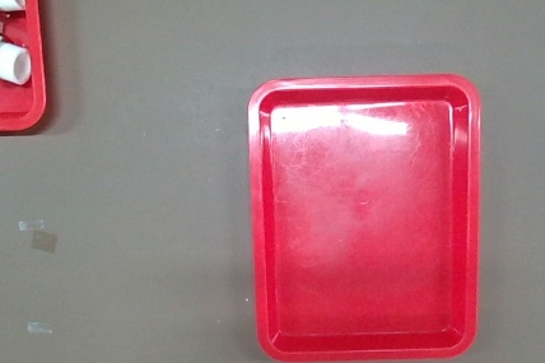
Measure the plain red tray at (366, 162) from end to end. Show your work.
Actual size ≈ 32.7 cm
Opposite edges: (363, 78), (370, 358)
Apparent size = √((370 - 363)² + (358 - 78)²) = 280 px
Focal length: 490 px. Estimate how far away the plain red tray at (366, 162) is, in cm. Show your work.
Depth = focal length × actual size / apparent size = 490 × 32.7 / 280 = 57.2 cm
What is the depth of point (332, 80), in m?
0.55
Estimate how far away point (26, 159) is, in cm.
59.5
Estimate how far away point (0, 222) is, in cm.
60.6
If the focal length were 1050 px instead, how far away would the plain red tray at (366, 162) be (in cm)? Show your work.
Depth = focal length × actual size / apparent size = 1050 × 32.7 / 280 = 122.6 cm
